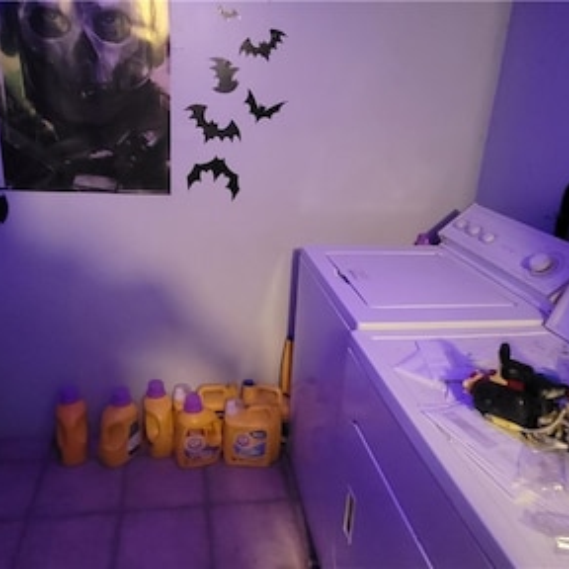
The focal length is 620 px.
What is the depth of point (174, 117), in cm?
182.4
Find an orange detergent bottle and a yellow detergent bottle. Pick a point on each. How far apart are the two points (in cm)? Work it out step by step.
Orange detergent bottle: pixel (159, 419), depth ≈ 206.7 cm
Yellow detergent bottle: pixel (119, 429), depth ≈ 205.4 cm
Offset across the image ≈ 13.1 cm
Depth offset = 206.7 - 205.4 = 1.3 cm
Distance = sqrt(offset across the image^2 + depth offset^2) = sqrt(13.1^2 + 1.3^2) = 13.2 cm
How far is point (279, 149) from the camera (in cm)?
190.5
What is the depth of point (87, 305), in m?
2.004
